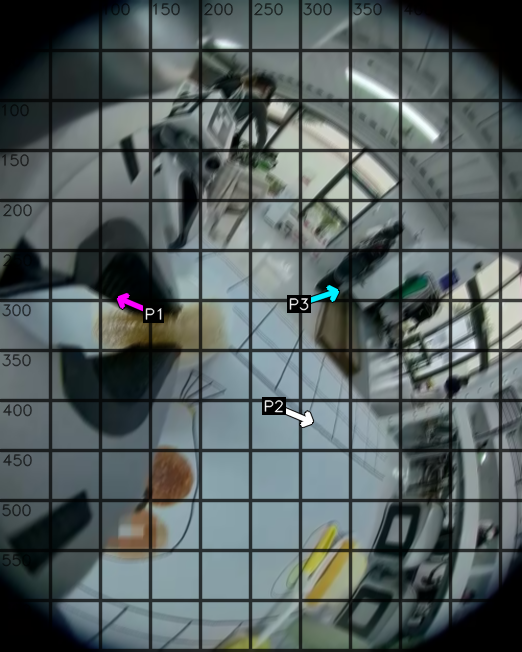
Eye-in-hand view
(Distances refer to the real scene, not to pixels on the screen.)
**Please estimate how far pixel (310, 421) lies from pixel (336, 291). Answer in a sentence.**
The actual distance between pixel (310, 421) and pixel (336, 291) is close to 304 cm.

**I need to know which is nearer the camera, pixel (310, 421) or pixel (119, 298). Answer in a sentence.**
Checking pixel (310, 421) against pixel (119, 298), the one with less depth is pixel (119, 298).

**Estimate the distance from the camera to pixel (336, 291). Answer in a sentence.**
Relative to the camera, pixel (336, 291) sits at a depth of 279 cm.

